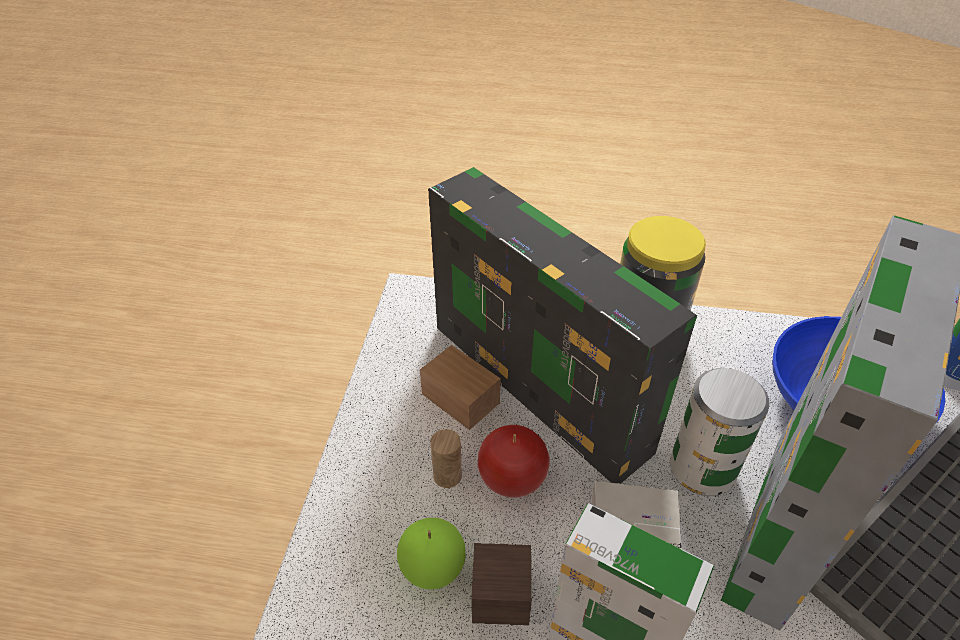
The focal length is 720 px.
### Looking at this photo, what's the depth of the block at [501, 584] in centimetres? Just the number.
59.0

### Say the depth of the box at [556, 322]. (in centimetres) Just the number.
65.1

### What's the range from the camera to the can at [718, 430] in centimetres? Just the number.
62.8

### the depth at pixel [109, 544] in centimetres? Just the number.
143.2

